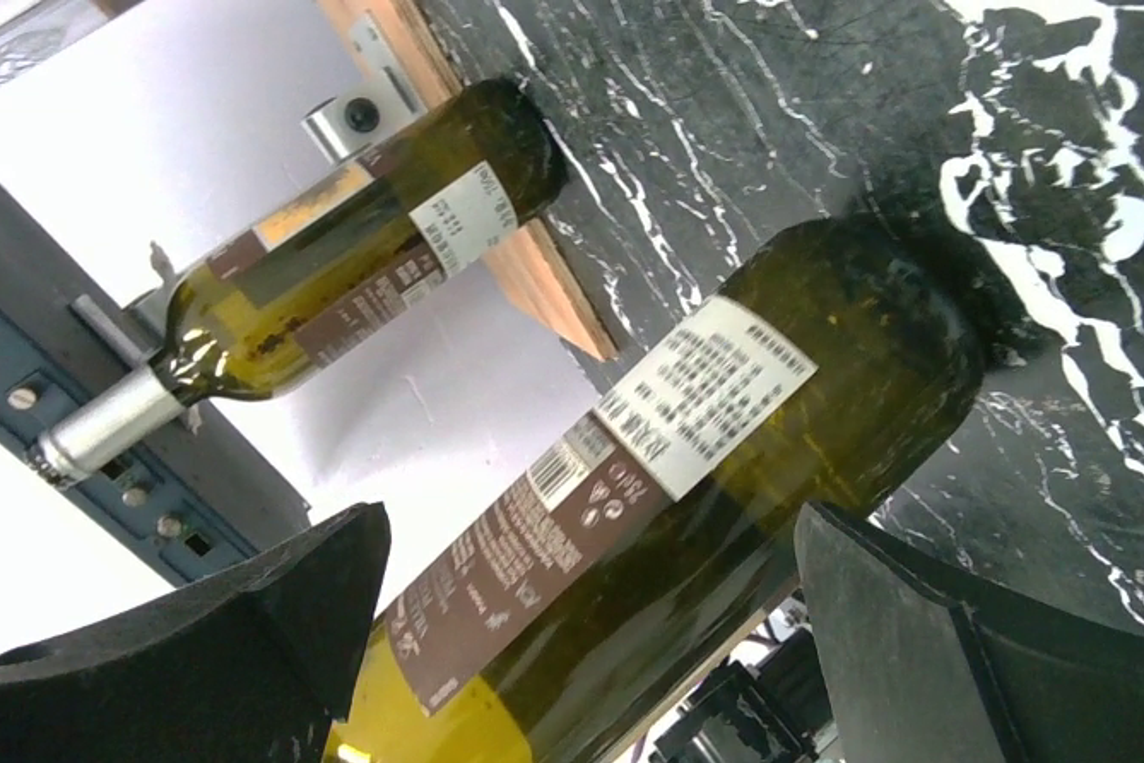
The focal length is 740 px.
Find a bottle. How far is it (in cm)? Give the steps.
Pixel: (799, 394)
Edge pixels: (540, 457), (726, 649)
Span in pixels = sqrt((726 - 540)**2 + (649 - 457)**2) = 267 px
True span ~ 6.7 cm
Depth = focal length * true span / span in pixels = 740 * 6.7 / 267 = 18.6 cm
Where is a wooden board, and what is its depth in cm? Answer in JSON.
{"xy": [556, 291], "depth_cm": 53.4}
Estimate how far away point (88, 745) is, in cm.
6.2
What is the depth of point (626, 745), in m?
0.186
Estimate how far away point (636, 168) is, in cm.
31.3
